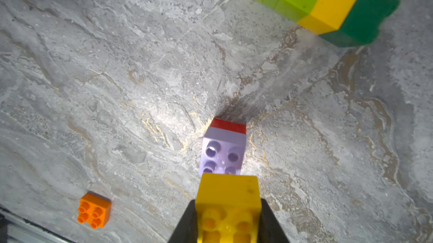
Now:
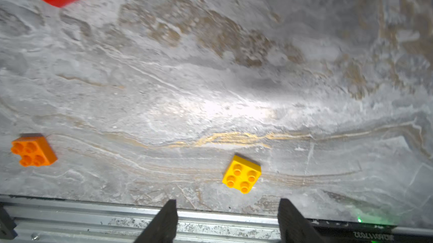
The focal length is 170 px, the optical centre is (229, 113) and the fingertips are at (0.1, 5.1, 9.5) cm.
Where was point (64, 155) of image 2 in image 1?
[117, 221]
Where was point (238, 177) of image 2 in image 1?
out of view
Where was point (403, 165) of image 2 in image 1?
out of view
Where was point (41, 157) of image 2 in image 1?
[100, 221]
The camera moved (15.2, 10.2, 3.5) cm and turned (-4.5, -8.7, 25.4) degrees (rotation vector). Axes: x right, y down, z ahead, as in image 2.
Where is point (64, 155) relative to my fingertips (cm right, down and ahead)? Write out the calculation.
Match in image 1: (117, 221)
Lens distortion: small
Corrected for the turn = (117, 221) rotated by (4.5, 8.7, -25.4) degrees = (201, 225)
Disparity in x = 201 - 64 = 137 px
Pixels from centre = 201 - 229 = -28 px
Depth = (focal length × move right - pixels from centre × move ahead) / disparity = (170 × 15.2 - (-28) × 3.5) / 137 = (2584 - (-98)) / 137 = 2682 / 137 = 19.6 cm
Right of the camera ≈ -19.2 cm
Down from the camera ≈ 4.6 cm
From the fingertips = (right, down, depth) - fingertips = (-19.2, 4.6, 19.6) - (0.1, 5.1, 9.5) = (-19.3, -0.5, 10.1) cm
Is that point where the fingertips would close? no
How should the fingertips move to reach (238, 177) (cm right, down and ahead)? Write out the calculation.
Match in image 1: out of view, so can't triangulate
Estimated depth ≈ 17.8 cm
Right of the camera ≈ 1.0 cm
Down from the camera ≈ 6.3 cm
From the fingertips = (right, down, depth) - fingertips = (1.0, 6.3, 17.8) - (0.1, 5.1, 9.5) = (0.9, 1.2, 8.3) cm
Is that point where the fingertips would close? no
